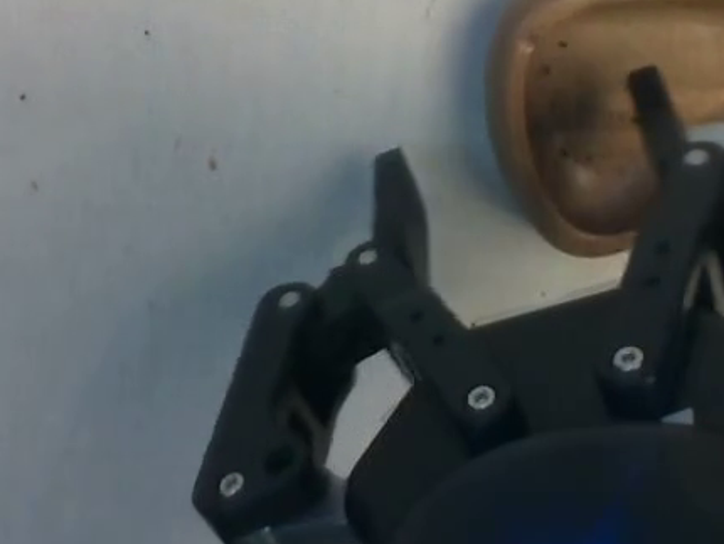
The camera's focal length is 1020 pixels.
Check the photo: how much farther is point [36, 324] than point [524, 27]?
2.2 inches

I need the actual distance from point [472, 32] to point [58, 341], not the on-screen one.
5.9 inches

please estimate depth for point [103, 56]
10.4 inches

